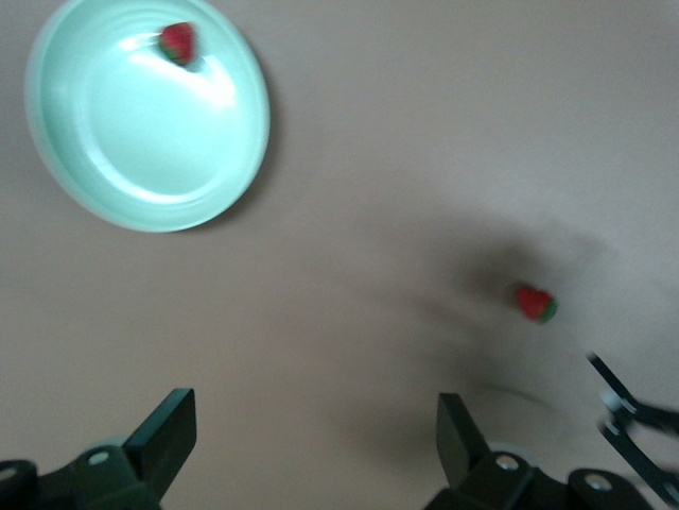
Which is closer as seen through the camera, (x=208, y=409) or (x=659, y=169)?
(x=659, y=169)

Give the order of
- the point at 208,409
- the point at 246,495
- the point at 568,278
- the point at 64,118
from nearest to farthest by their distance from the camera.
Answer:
the point at 64,118, the point at 568,278, the point at 208,409, the point at 246,495

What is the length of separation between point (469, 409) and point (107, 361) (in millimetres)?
390

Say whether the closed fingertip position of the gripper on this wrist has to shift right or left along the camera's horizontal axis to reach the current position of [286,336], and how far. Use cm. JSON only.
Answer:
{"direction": "left", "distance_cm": 4.7}

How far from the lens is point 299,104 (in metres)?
0.363

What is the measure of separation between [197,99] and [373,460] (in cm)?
41.3

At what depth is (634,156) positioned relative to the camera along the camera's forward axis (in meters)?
0.369

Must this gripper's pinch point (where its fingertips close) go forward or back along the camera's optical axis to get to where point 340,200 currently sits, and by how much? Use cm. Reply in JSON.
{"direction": "forward", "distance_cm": 22.0}

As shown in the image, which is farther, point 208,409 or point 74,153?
point 208,409

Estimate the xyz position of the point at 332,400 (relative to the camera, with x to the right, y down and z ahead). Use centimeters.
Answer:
(-1.1, 15.0, 44.0)

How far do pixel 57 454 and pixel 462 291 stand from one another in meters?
0.486

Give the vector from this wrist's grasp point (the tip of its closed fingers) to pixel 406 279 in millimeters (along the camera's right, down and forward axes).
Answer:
(73, -42, 239)

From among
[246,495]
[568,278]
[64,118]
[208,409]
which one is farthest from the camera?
[246,495]

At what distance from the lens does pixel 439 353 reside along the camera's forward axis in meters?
0.424

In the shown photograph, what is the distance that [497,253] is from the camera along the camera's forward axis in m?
0.395

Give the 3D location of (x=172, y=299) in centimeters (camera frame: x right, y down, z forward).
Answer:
(-17.2, 4.0, 41.3)

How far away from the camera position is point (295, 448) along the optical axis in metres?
0.457

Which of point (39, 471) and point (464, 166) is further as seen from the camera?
point (39, 471)

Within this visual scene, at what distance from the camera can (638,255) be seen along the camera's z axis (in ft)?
1.291

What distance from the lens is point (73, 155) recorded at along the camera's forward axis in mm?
365

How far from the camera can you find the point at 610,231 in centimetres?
38.8

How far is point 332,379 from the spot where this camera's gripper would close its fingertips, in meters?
0.277

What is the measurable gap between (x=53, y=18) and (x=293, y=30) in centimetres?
19.0

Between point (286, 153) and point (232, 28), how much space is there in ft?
0.369

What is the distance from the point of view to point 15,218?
0.395 metres

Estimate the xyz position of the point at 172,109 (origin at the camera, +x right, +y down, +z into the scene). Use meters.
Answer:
(-0.151, -0.132, 0.362)
